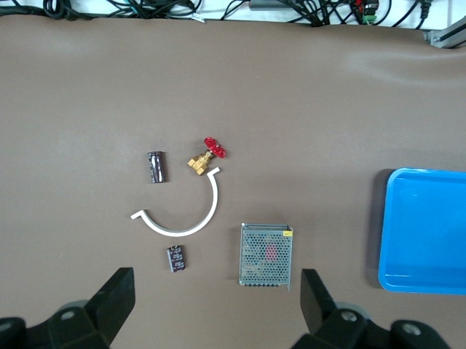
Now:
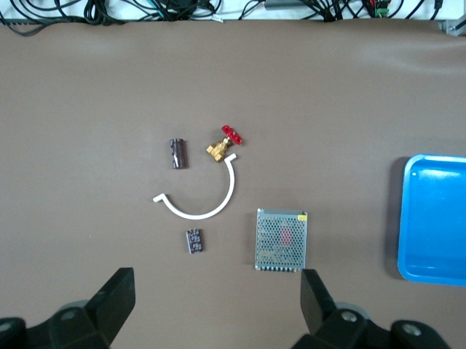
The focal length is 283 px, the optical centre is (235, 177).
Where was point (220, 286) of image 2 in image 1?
[203, 303]
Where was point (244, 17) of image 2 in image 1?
[227, 17]
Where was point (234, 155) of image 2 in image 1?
[217, 168]
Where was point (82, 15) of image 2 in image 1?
[41, 6]
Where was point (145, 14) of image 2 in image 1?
[116, 8]
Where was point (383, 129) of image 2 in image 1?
[368, 140]
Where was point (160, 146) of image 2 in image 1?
[137, 158]
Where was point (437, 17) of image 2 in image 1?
[422, 27]
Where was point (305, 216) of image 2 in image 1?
[290, 232]
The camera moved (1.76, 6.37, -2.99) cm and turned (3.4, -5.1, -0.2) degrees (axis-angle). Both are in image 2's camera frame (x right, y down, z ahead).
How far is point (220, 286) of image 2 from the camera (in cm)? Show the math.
Match in image 1: (203, 303)
Lens distortion: small
With the camera's turn undone = (203, 303) rotated by (-3.4, 5.1, 0.2) degrees = (227, 323)
Parallax in y = 323 - 286 = 37 px
Pixels from centre = 323 - 177 = 146 px
Depth = (focal length * move down - pixels from centre * move ahead) / parallax = (283 * 6.37 - 146 * (-2.99)) / 37 = (1802.71 - (-436.54)) / 37 = 2239.25 / 37 = 60.5 cm
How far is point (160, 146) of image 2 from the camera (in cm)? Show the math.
Match in image 1: (137, 158)
Lens distortion: small
With the camera's turn undone = (137, 158) rotated by (-3.4, 5.1, 0.2) degrees = (165, 175)
Parallax in y = 175 - 146 = 29 px
Pixels from centre = 175 - 177 = -2 px
Depth = (focal length * move down - pixels from centre * move ahead) / parallax = (283 * 6.37 - (-2) * (-2.99)) / 29 = (1802.71 - 5.98) / 29 = 1796.73 / 29 = 62.0 cm
